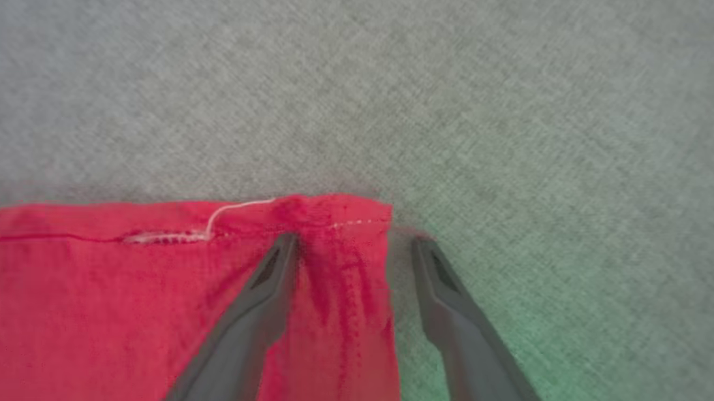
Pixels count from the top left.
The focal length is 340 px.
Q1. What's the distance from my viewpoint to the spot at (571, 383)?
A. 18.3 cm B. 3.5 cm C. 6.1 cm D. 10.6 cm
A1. D

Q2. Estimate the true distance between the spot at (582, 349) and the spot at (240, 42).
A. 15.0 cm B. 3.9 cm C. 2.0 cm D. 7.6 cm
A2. A

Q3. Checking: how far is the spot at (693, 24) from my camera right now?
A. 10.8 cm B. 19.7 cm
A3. A

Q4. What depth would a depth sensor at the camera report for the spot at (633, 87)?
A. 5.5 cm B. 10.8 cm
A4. B

